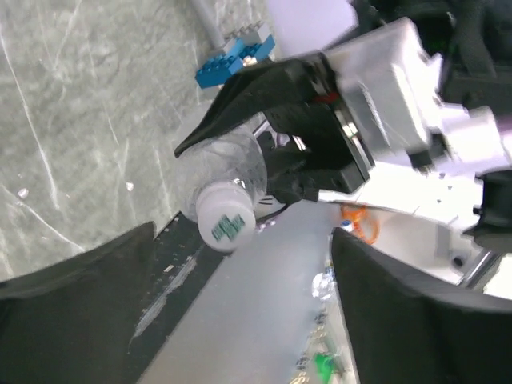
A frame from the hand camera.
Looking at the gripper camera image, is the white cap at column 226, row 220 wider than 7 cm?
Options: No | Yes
No
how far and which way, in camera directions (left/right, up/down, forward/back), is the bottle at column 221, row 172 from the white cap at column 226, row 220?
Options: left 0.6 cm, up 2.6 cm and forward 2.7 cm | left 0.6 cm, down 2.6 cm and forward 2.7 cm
left 0.6 cm, up 2.6 cm and forward 2.7 cm
